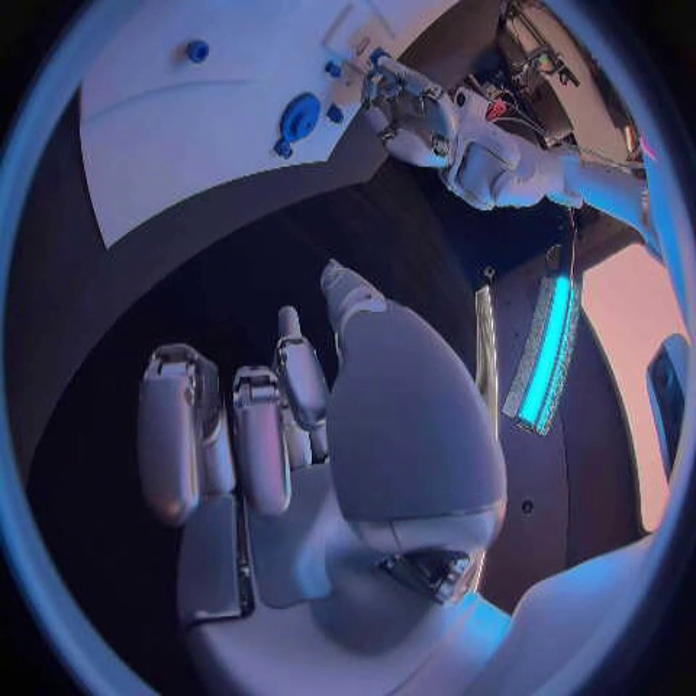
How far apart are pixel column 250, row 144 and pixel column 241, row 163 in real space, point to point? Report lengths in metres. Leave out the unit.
0.024
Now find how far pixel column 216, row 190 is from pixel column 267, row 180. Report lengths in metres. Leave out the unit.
0.103
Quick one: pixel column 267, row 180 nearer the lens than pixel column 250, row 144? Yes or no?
No.
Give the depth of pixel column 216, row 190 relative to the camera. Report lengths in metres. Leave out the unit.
0.194
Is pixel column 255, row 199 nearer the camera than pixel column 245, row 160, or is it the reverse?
pixel column 245, row 160
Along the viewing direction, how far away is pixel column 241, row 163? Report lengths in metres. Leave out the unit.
0.186
